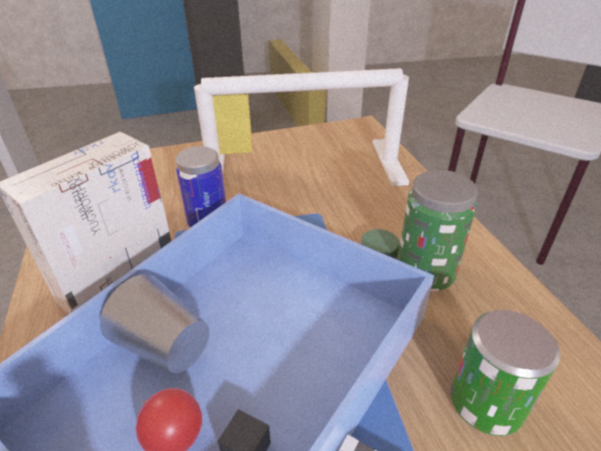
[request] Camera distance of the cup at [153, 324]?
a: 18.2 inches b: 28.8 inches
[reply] a: 18.2 inches
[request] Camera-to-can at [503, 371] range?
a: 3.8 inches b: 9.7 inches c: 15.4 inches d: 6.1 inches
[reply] c: 15.4 inches
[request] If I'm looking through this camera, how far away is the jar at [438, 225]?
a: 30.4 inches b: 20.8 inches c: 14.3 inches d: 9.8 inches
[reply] b: 20.8 inches
